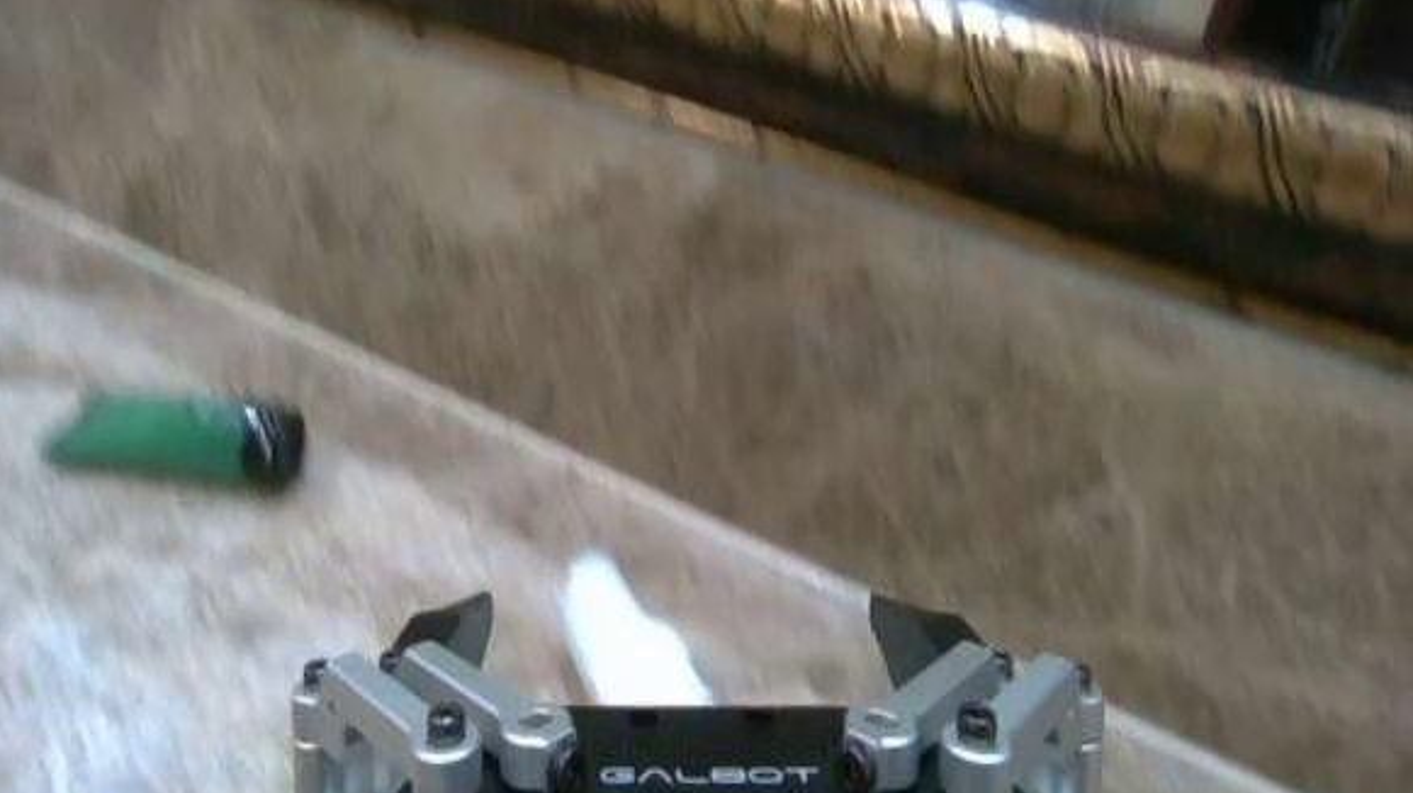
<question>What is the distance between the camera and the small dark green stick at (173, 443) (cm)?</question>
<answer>31.8</answer>
